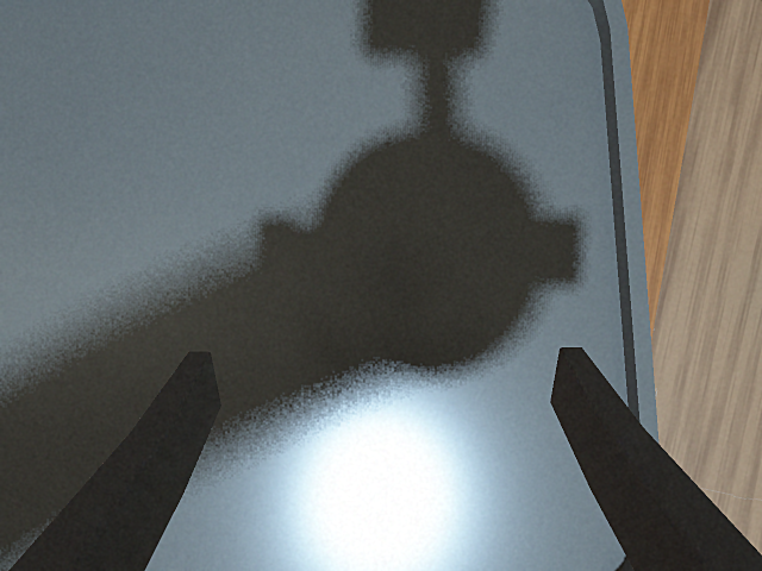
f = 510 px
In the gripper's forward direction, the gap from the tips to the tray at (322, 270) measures 7 cm.
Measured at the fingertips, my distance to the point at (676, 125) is 15 cm.
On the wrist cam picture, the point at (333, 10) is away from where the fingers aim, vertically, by 7 cm up.
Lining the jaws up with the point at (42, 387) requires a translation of 12 cm left and 5 cm down.
